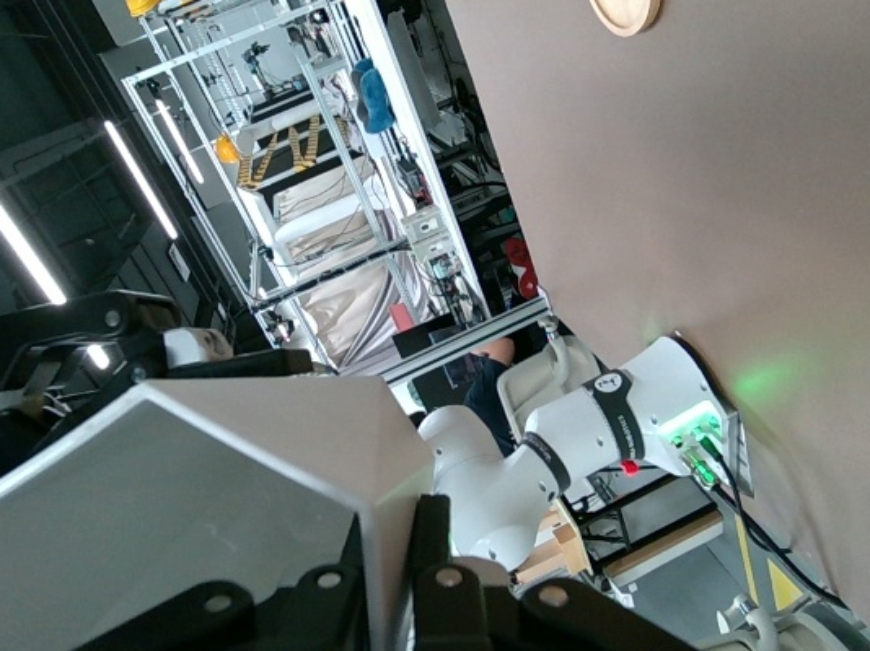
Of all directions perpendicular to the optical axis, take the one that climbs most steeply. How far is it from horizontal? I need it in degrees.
about 88°

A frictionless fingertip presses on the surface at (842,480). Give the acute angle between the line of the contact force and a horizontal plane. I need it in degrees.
about 90°

